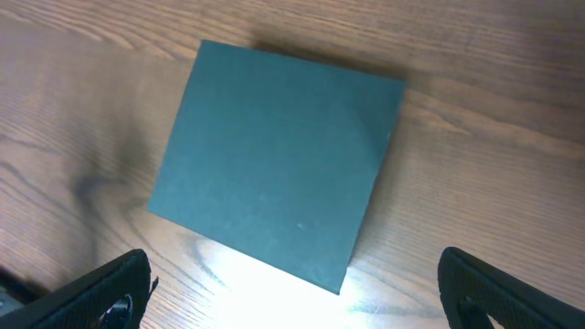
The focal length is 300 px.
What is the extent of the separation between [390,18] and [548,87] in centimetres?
17.0

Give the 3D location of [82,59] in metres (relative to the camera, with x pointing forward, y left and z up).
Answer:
(0.449, 0.317, 0.158)

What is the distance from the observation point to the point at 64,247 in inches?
16.92

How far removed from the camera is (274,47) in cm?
36.5

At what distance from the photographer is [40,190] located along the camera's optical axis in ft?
1.479

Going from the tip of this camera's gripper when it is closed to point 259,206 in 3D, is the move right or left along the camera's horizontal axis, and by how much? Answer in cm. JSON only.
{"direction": "left", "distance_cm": 2.7}

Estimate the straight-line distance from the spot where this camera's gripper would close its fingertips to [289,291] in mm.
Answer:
266

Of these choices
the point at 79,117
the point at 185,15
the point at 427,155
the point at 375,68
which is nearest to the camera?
the point at 427,155

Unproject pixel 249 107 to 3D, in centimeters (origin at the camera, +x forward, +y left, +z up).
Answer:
(27.6, 3.8, 5.2)

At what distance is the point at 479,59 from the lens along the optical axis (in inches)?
11.89

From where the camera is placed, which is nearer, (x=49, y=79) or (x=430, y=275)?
(x=430, y=275)

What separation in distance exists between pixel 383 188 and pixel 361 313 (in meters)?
0.135

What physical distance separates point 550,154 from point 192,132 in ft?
1.128

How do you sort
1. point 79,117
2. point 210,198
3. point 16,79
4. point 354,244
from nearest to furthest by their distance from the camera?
point 354,244
point 210,198
point 79,117
point 16,79

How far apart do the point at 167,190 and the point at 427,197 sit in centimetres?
26.3

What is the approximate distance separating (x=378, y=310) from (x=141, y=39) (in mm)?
465

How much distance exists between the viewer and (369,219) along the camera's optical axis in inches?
12.55

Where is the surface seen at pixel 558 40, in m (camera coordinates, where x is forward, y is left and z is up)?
(0.285, -0.260, 0.119)

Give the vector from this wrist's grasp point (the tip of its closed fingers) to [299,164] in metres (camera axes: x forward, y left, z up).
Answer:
(0.164, -0.009, 0.033)

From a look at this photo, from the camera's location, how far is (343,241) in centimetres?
24.3

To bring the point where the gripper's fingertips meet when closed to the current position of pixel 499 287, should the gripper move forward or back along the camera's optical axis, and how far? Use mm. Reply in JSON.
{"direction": "back", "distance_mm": 25}

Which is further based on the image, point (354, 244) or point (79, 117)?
point (79, 117)

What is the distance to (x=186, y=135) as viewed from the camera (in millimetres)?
292

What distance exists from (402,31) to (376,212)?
0.201m

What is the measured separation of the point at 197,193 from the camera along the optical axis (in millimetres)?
283

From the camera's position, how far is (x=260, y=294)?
1.133 ft

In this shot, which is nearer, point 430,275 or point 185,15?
point 430,275
